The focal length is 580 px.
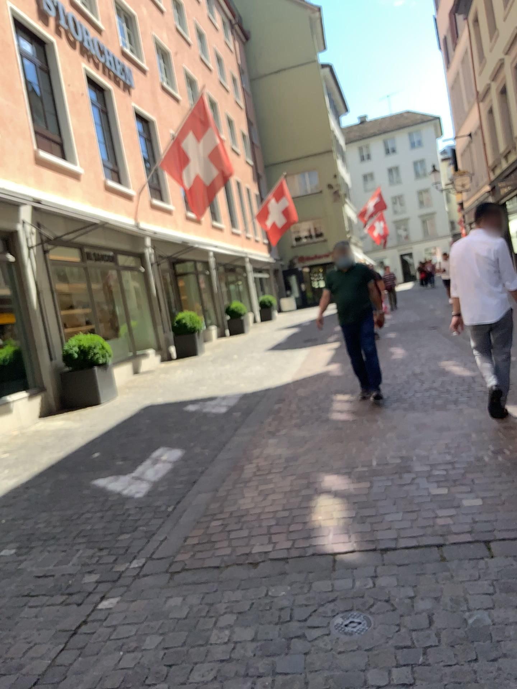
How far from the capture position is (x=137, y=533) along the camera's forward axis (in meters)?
3.53

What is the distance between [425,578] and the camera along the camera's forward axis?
244 cm

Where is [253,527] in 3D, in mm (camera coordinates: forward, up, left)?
(3312, -1051, 36)

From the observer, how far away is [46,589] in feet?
9.83

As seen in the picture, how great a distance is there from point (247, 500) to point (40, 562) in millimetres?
1275

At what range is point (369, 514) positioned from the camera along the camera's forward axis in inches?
126

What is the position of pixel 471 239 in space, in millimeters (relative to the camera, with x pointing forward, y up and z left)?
(4539, 801, -1647)

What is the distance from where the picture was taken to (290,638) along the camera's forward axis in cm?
219

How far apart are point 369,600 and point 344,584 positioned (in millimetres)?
178

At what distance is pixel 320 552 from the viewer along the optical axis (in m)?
2.87

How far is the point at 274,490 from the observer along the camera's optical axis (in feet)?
12.7

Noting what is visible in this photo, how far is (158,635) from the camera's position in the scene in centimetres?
238

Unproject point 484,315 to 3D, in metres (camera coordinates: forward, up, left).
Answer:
(4.46, 0.21, -1.72)

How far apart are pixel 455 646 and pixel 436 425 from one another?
2757 mm

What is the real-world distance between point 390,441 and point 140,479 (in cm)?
198

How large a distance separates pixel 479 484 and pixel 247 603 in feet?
5.18

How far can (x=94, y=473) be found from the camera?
498 cm
